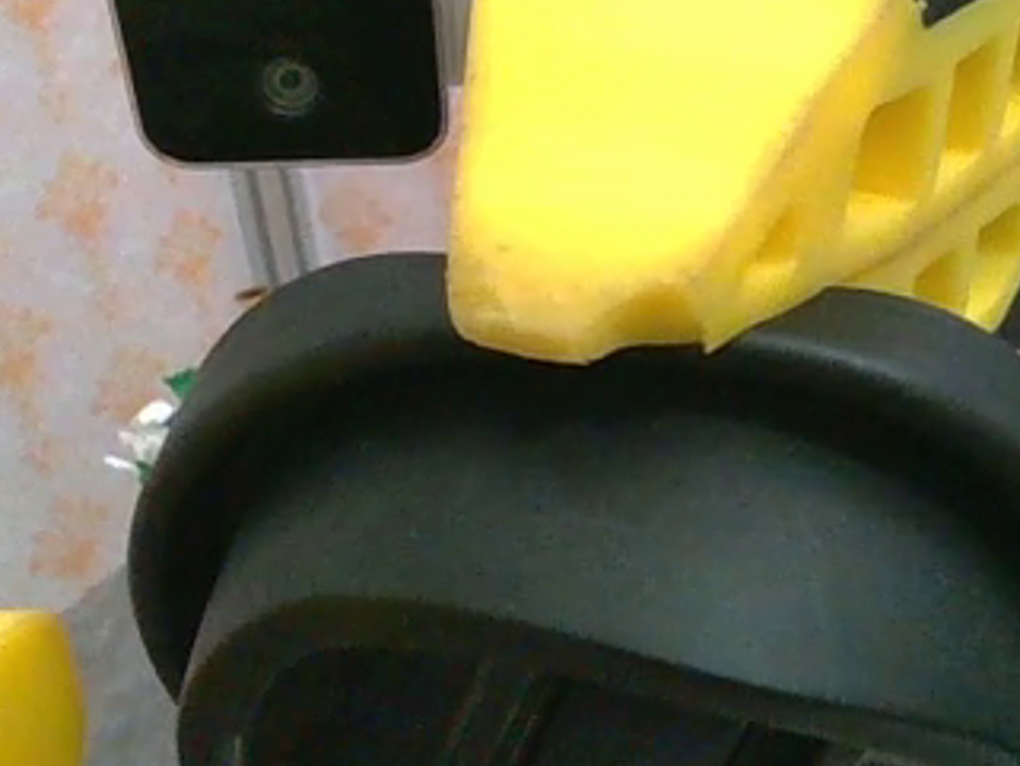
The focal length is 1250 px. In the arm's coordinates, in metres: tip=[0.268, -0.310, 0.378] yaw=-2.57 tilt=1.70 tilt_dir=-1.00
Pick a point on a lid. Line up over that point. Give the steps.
Lid: pixel (646, 653)
Spot straight below the gripper: (680, 672)
Error right in the picture ~ -0.001 m
Error up in the picture ~ -0.016 m
Picture right, in the arm's axes = (cos(yaw), sin(yaw)) = (cos(-2.57), sin(-2.57)) = (-0.841, -0.541)
Picture up, in the arm's axes = (-sin(yaw), cos(yaw)) = (0.541, -0.841)
Move = error right * picture right + error up * picture up = -0.001 * (-0.841, -0.541) + (-0.016) * (0.541, -0.841) = (-0.008, 0.014) m
Target = tip + move = (0.268, -0.310) + (-0.008, 0.014) = (0.260, -0.296) m
Distance to move = sqrt((-0.008)**2 + 0.014**2) = 0.016 m
Lined up before the move (within 0.02 m)? 0.016 < 0.02, so yes
